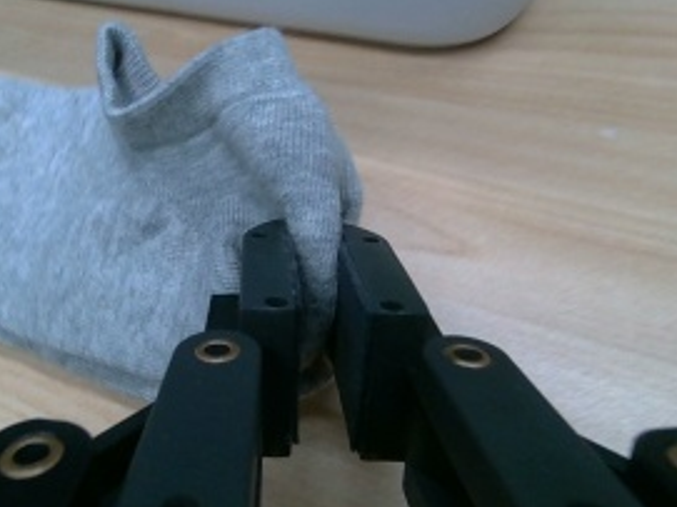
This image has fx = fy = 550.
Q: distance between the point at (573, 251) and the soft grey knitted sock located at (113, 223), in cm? 10.7
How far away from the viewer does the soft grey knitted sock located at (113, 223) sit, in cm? 12.7
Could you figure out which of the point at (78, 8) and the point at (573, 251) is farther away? point at (78, 8)
